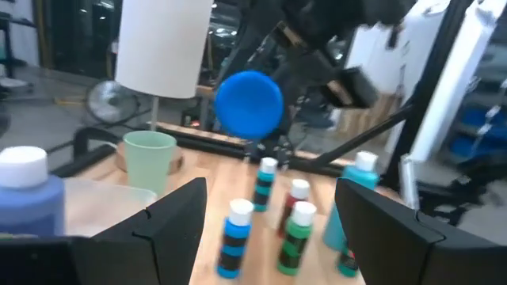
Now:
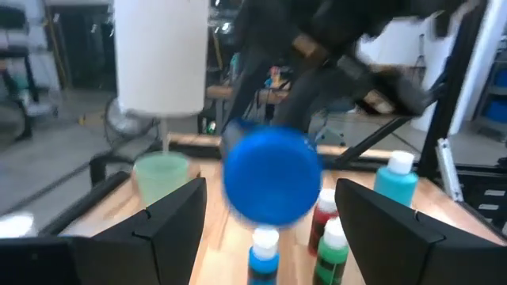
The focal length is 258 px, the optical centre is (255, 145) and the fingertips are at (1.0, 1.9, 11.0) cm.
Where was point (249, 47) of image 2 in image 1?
[247, 25]
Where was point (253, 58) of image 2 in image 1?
[249, 36]
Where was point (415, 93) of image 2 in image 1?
[367, 89]
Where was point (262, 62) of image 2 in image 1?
[255, 39]
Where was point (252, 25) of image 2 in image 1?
[252, 7]
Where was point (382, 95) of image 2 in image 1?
[344, 88]
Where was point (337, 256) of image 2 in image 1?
[302, 232]
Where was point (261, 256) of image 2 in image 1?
[234, 221]
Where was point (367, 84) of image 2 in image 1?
[334, 76]
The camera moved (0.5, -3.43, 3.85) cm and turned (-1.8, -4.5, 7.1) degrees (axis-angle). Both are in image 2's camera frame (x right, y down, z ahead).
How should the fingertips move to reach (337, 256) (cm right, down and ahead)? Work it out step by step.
Same point in image 1: (302, 232)
Lens distortion: small
Without the rotation = (302, 232) rotated by (1.8, 4.5, -7.1) degrees = (333, 217)
Parallax in y = 217 - 256 = -39 px
Pixels from centre = 217 - 145 = 72 px
Depth = (focal length · move down - pixels from centre · move ahead) / parallax = (258 · (-3.43) - 72 · 3.85) / (-39) = (-884.94 - 277.2) / (-39) = -1162.14 / (-39) = 29.8 cm
Right of the camera ≈ 9.6 cm
Down from the camera ≈ 13.0 cm
Offset = (right, down, depth) - fingertips = (9.6, 13.0, 29.8) - (1.0, 1.9, 11.0) = (8.6, 11.1, 18.8) cm
Would the fingertips close on that exact spot? no
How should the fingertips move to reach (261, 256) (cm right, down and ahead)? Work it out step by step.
Same point in image 1: (234, 221)
Lens distortion: small
Without the rotation = (234, 221) rotated by (1.8, 4.5, -7.1) degrees = (263, 213)
Parallax in y = 213 - 256 = -43 px
Pixels from centre = 213 - 145 = 68 px
Depth = (focal length · move down - pixels from centre · move ahead) / parallax = (258 · (-3.43) - 68 · 3.85) / (-43) = (-884.94 - 261.8) / (-43) = -1146.74 / (-43) = 26.7 cm
Right of the camera ≈ 0.6 cm
Down from the camera ≈ 11.7 cm
Offset = (right, down, depth) - fingertips = (0.6, 11.7, 26.7) - (1.0, 1.9, 11.0) = (-0.4, 9.8, 15.7) cm
Would the fingertips close on that exact spot? no
